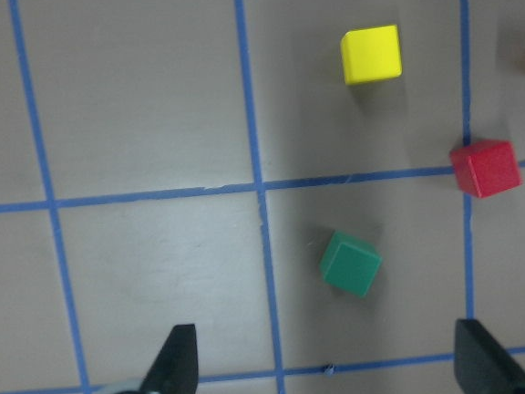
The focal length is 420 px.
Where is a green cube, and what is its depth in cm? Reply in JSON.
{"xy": [351, 260], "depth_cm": 45.0}
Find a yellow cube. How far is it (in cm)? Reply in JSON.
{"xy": [371, 50], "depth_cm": 41.7}
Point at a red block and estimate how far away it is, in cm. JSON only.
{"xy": [486, 169], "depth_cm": 44.0}
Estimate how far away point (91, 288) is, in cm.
50.0
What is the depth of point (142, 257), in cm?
49.6
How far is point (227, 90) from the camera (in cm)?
46.9
